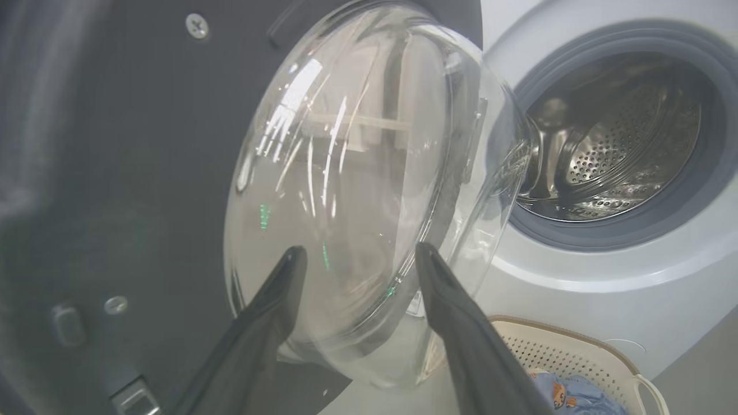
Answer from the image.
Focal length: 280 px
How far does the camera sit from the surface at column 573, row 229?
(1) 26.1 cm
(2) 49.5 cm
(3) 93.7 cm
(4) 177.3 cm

2

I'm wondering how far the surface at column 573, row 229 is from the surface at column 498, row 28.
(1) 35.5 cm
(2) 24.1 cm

1

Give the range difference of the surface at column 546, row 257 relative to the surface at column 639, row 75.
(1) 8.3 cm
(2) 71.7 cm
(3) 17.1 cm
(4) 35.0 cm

3

